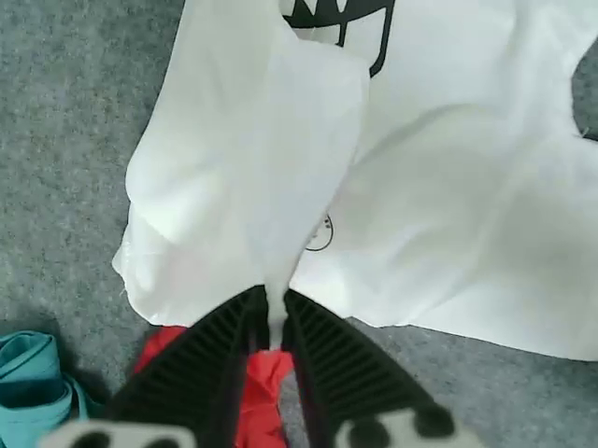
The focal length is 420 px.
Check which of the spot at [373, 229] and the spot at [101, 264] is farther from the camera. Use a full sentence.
In this photo, of the spot at [373, 229] and the spot at [101, 264], the more distant one is the spot at [101, 264].
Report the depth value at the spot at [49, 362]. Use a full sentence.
The camera sees the spot at [49, 362] at a depth of 0.262 m.
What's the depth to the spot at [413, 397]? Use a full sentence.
The camera sees the spot at [413, 397] at a depth of 0.083 m.
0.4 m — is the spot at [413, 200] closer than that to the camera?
Yep.
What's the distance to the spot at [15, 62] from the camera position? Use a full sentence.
The range from the camera to the spot at [15, 62] is 0.236 m.
